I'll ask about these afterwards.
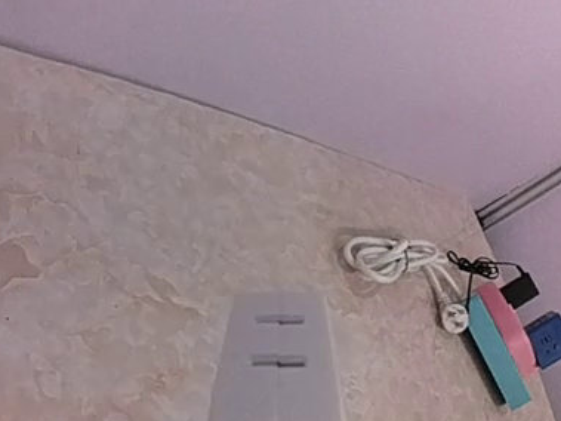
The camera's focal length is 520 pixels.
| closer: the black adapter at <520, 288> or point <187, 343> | Point <187, 343>. |
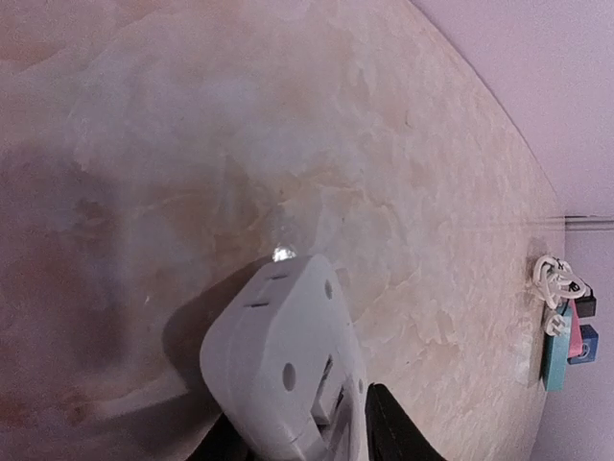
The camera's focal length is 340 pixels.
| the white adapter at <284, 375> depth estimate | 65mm. |
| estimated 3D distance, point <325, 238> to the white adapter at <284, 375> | 65mm. |
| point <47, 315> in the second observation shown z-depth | 64mm. |
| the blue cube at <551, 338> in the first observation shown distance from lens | 641mm. |
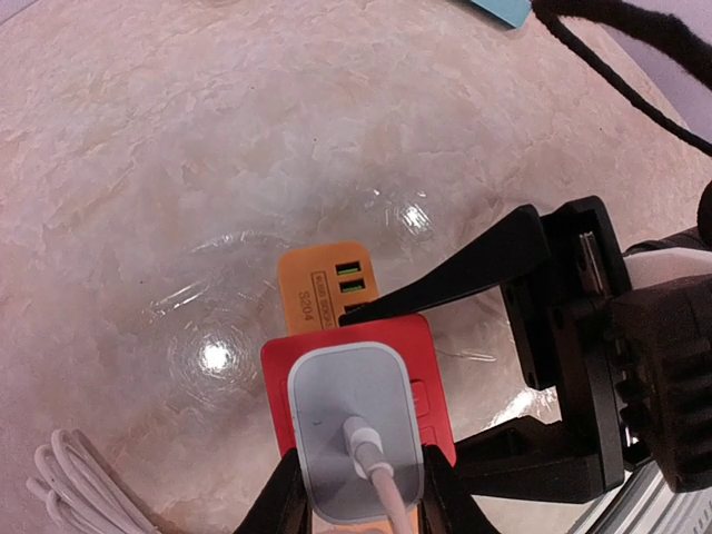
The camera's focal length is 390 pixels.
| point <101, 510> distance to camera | 167mm. |
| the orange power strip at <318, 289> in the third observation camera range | 155mm. |
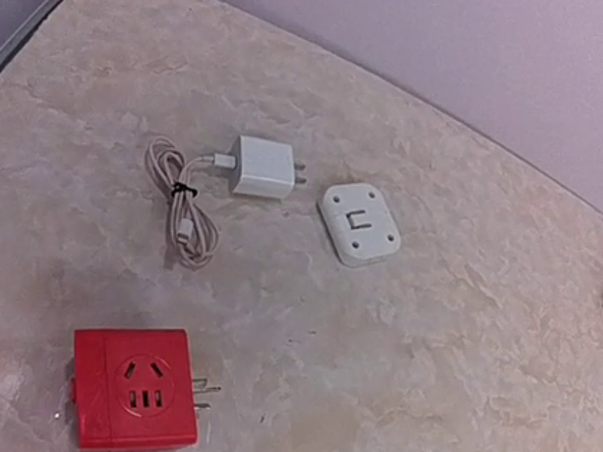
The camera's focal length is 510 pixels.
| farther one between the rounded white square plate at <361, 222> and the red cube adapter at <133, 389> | The rounded white square plate. |
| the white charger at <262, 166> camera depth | 365mm. |
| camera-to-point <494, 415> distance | 380mm. |
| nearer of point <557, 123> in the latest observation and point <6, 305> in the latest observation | Point <6, 305> in the latest observation. |
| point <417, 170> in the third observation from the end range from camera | 167mm. |
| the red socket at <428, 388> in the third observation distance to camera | 125mm. |
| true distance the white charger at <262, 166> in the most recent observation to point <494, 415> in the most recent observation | 275mm. |
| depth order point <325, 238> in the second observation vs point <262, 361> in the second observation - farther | Point <325, 238> in the second observation. |
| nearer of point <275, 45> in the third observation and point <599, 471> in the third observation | Point <599, 471> in the third observation. |
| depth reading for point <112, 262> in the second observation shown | 76mm. |
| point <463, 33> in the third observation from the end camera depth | 201mm. |
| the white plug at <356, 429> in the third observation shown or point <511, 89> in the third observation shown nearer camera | The white plug at <356, 429> in the third observation shown. |
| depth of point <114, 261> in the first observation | 346mm. |
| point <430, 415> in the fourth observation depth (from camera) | 355mm. |
